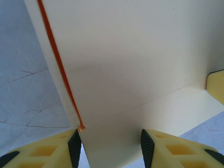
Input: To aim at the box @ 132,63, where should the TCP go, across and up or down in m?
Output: 0.01 metres right; 0.05 metres up.
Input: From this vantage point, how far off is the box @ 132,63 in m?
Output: 0.08 metres.
